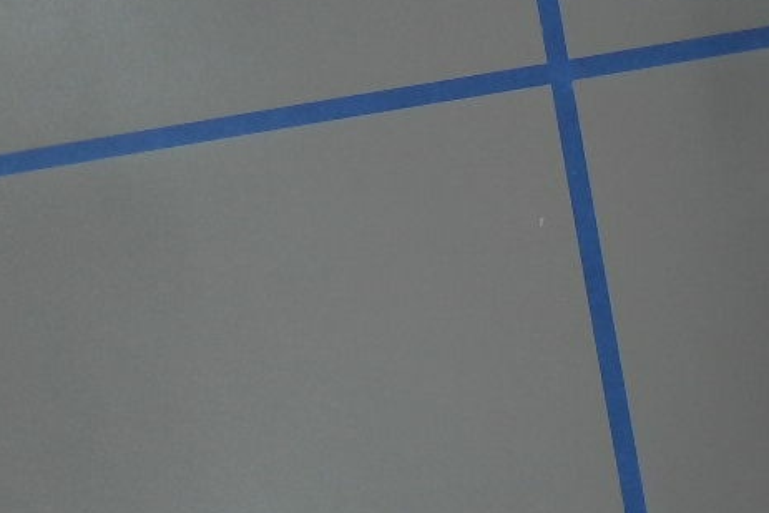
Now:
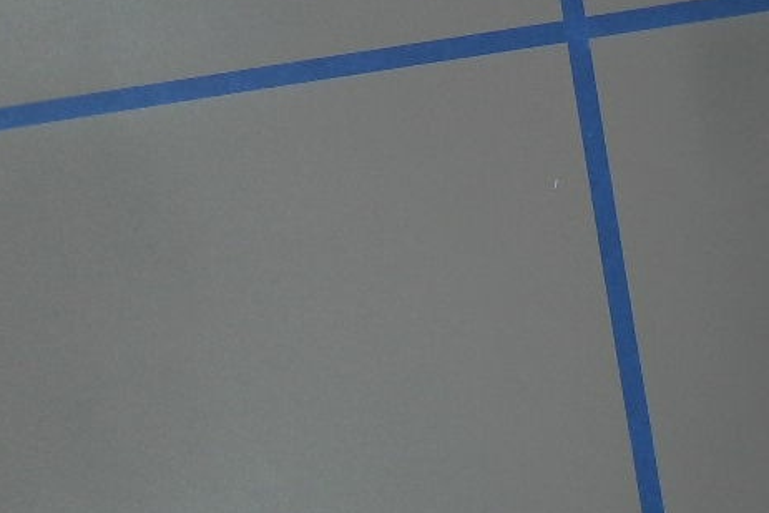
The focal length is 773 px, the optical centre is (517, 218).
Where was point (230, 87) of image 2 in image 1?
[225, 131]
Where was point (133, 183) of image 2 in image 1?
[132, 225]
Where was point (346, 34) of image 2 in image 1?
[337, 78]
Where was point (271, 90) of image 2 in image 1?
[265, 134]
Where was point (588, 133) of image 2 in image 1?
[573, 172]
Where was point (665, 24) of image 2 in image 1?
[645, 65]
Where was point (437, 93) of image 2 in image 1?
[426, 135]
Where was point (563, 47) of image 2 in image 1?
[547, 88]
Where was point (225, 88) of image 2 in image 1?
[220, 133]
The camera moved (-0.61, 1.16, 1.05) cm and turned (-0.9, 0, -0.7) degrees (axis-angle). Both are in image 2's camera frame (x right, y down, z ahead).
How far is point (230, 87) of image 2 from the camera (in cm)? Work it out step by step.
Same point in image 1: (225, 131)
Lens distortion: small
Corrected for the turn = (225, 131) rotated by (0.9, 0, 0.7) degrees = (226, 115)
Shift in y = 115 - 87 = 28 px
Pixels from centre = 115 - 218 = -103 px
Depth = (focal length × move down - pixels from centre × move ahead) / shift = (773 × 1.16 - (-103) × 1.05) / 28 = (896.68 - (-108.15)) / 28 = 1004.83 / 28 = 35.9 cm
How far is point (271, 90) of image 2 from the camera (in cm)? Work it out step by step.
Same point in image 1: (265, 134)
Lens distortion: small
Corrected for the turn = (265, 134) rotated by (0.9, 0, 0.7) degrees = (266, 119)
Shift in y = 119 - 90 = 29 px
Pixels from centre = 119 - 218 = -99 px
Depth = (focal length × move down - pixels from centre × move ahead) / shift = (773 × 1.16 - (-99) × 1.05) / 29 = (896.68 - (-103.95)) / 29 = 1000.63 / 29 = 34.5 cm
